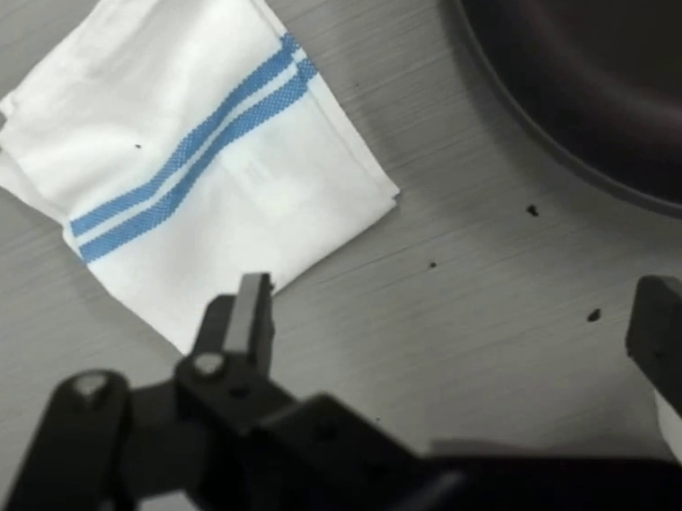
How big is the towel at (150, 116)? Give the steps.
Real size ≈ 16.2 cm
Edge pixels: (76, 27), (289, 282)
Apparent size = √((289 - 76)² + (282 - 27)²) = 332 px
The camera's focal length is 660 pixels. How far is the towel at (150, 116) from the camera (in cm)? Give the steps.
Distance = focal length × real size / apparent size = 660 × 16.2 / 332 = 32.2 cm
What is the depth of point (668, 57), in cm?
30.1
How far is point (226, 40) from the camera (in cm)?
30.5
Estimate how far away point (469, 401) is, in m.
0.389
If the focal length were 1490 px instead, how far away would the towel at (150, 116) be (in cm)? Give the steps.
Distance = focal length × real size / apparent size = 1490 × 16.2 / 332 = 72.7 cm
